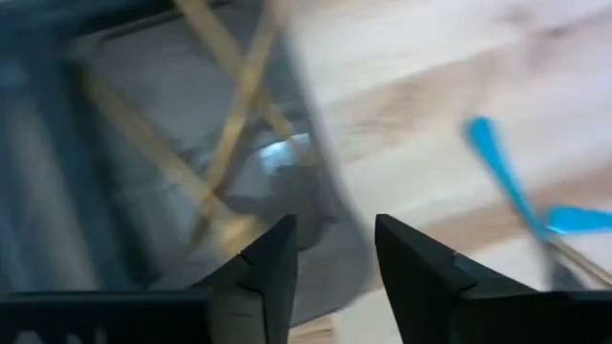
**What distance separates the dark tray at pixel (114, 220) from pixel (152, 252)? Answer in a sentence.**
Pixel (152, 252) lies at a distance from the dark tray at pixel (114, 220) of about 3.1 cm.

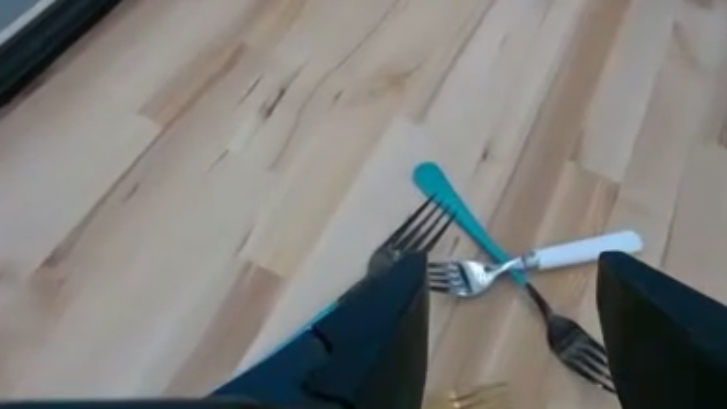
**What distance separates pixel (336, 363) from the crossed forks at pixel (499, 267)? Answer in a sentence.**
The crossed forks at pixel (499, 267) lies at a distance from pixel (336, 363) of about 33.8 cm.

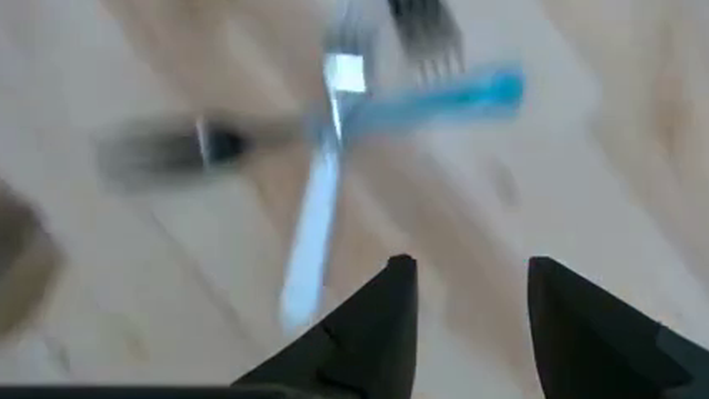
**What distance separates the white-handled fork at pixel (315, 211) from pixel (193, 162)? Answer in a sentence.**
Pixel (193, 162) lies at a distance from the white-handled fork at pixel (315, 211) of about 6.5 cm.

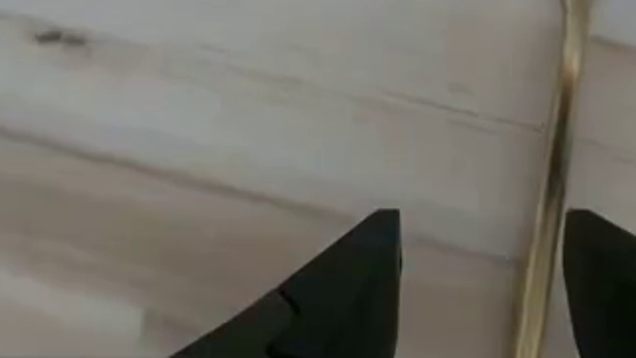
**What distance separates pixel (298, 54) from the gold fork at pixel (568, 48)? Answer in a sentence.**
The gold fork at pixel (568, 48) lies at a distance from pixel (298, 54) of about 5.7 cm.

